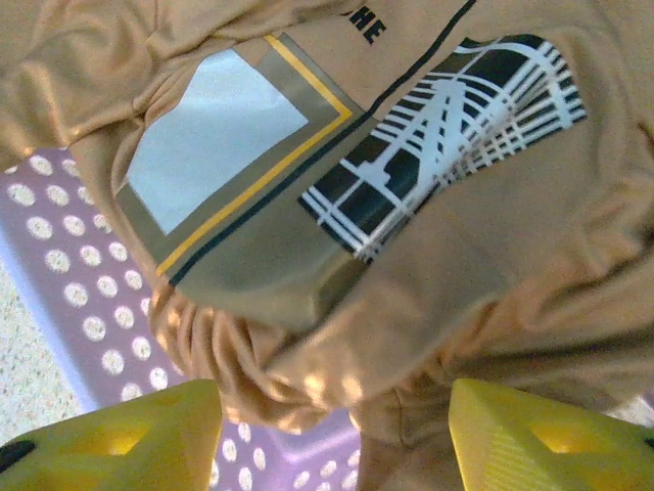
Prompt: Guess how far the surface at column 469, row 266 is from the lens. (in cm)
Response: Maybe 11.1 cm.

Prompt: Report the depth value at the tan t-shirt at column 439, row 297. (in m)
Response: About 0.114 m.

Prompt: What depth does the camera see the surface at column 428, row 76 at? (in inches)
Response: Depth: 5.0 in.

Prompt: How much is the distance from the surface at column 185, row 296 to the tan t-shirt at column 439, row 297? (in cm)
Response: 7.8 cm or so.

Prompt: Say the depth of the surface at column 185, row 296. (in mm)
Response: 126 mm or so.

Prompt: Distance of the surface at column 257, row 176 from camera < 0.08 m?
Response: no

